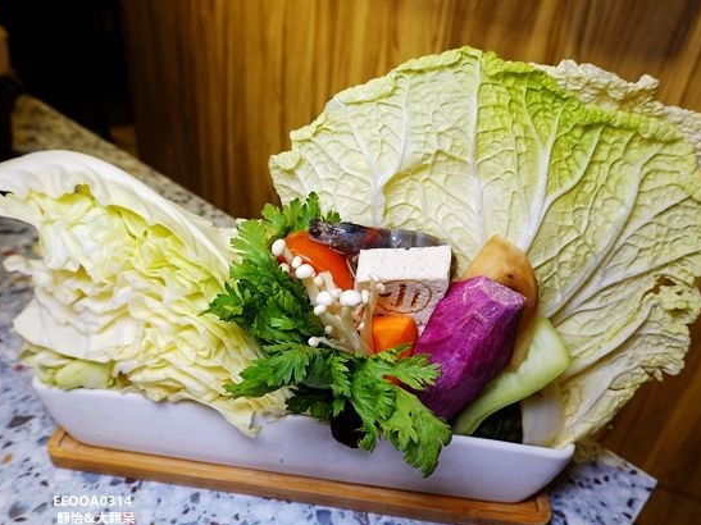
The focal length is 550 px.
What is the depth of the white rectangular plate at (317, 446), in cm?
33.8
